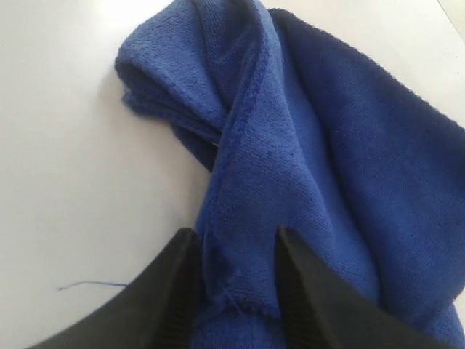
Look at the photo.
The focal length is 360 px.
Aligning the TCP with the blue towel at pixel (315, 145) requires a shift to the right.
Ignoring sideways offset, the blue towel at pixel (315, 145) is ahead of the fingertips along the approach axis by 80 millimetres.
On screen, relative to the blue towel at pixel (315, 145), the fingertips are lower.
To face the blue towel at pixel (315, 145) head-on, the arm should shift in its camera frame up.
